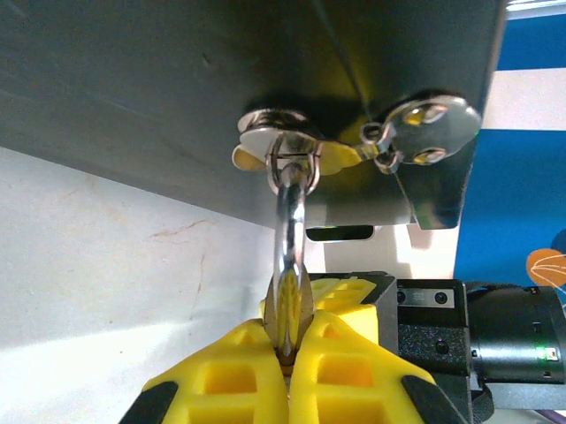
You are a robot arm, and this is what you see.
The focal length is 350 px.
distant one of the point at (132, 196), the point at (340, 381) = point at (132, 196)
the clasp at (424, 132) camera range (cm) = 5.9
range the point at (217, 247) to the painted box at (178, 71) (cm) = 14.5
depth at the silver shackle at (291, 222) (cm) = 6.9
